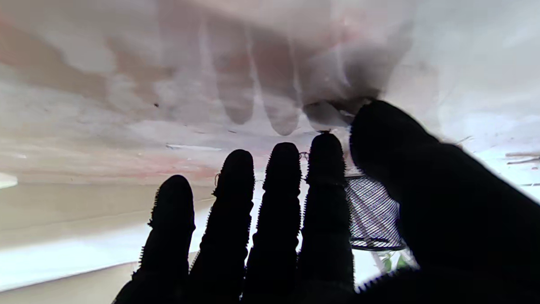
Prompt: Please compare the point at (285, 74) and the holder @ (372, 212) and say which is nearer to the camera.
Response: point at (285, 74)

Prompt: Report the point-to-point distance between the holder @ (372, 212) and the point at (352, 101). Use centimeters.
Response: 29.5

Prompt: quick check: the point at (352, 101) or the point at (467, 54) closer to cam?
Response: point at (467, 54)

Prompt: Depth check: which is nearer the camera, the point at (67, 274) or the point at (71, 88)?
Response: point at (71, 88)

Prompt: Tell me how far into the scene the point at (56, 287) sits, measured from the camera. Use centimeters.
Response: 35.2

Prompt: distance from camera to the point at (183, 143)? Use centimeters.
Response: 15.4

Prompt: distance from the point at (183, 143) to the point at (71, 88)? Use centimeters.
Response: 7.9

